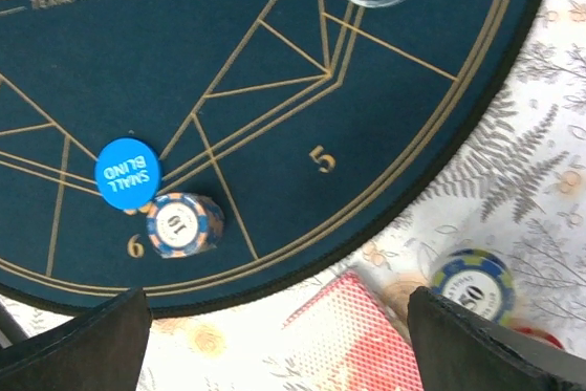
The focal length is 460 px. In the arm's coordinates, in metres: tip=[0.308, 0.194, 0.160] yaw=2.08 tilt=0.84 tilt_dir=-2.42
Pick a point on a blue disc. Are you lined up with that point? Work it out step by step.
Blue disc: at (126, 172)
Going straight down, the gripper lands at: (335, 255)
Error right in the image ~ -0.146 m
Error up in the image ~ 0.058 m
Image right, in the arm's axes = (cos(yaw), sin(yaw)) = (cos(2.08), sin(2.08)) = (-0.487, 0.873)
Image up, in the arm's axes = (-sin(yaw), cos(yaw)) = (-0.873, -0.487)
Move = error right * image right + error up * image up = -0.146 * (-0.487, 0.873) + 0.058 * (-0.873, -0.487) = (0.020, -0.156) m
Target = tip + move = (0.308, 0.194) + (0.020, -0.156) = (0.328, 0.038) m
Distance to move = sqrt(0.020**2 + (-0.156)**2) = 0.157 m
Lined up (within 0.02 m)? 0.157 >= 0.02, so no
